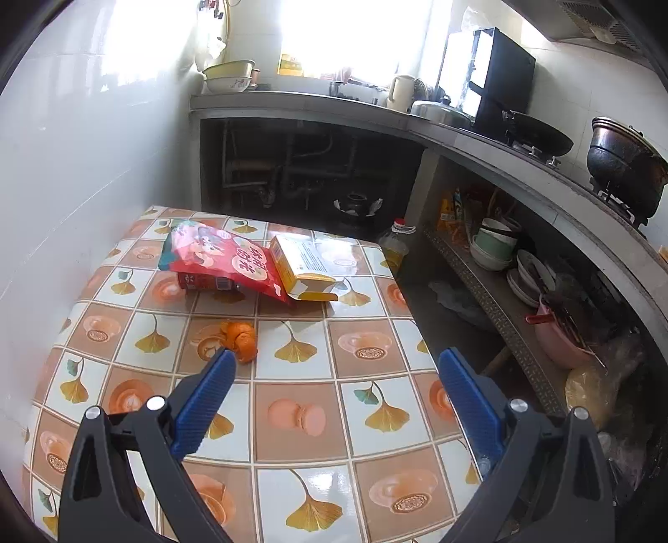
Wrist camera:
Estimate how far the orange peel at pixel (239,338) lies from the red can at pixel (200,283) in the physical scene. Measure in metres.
0.113 m
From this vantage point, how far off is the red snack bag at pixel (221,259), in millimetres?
304 mm
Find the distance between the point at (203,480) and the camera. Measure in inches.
6.5 in
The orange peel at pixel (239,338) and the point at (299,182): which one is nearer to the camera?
The orange peel at pixel (239,338)
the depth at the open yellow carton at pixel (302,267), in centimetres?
37.4 cm
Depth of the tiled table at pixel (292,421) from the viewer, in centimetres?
23.9 cm
